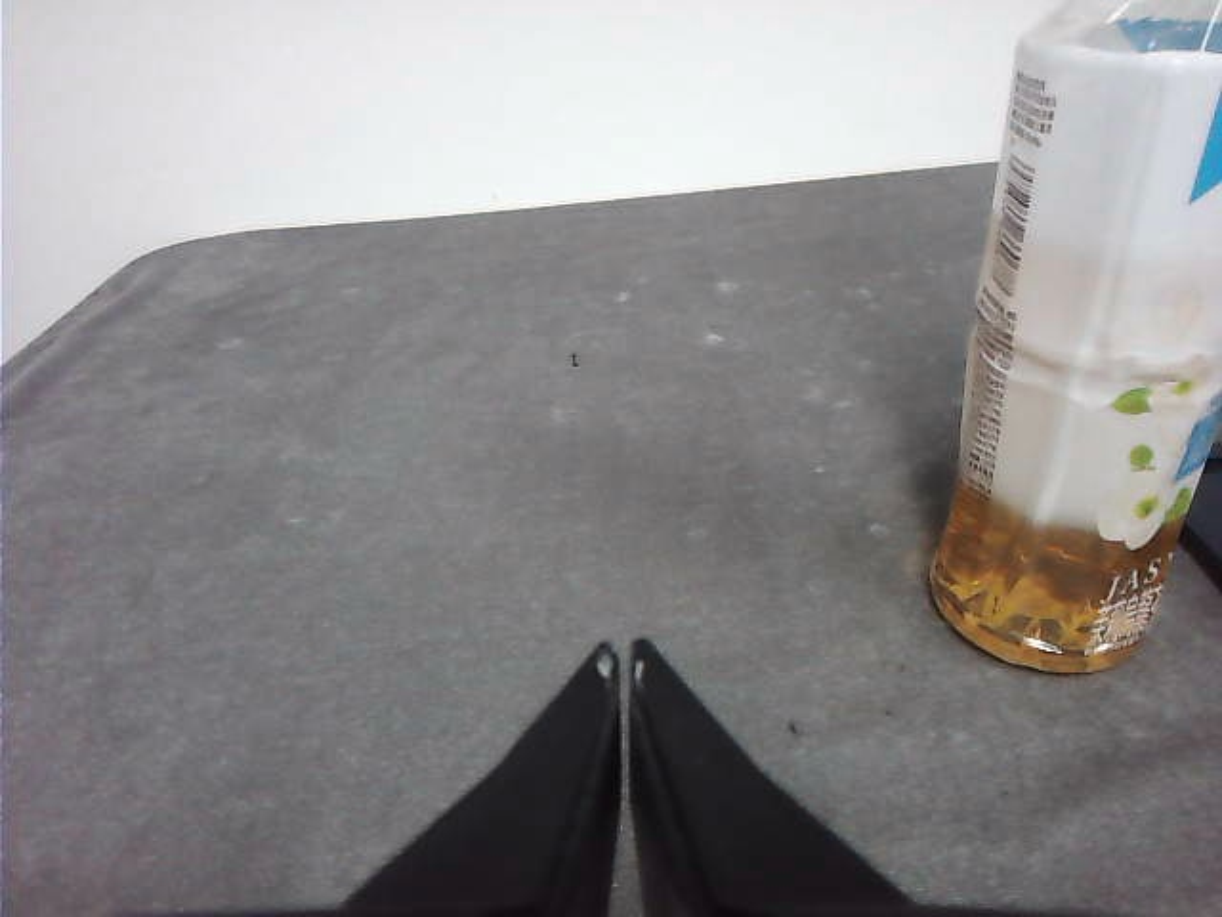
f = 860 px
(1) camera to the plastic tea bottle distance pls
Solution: 21.8 centimeters.
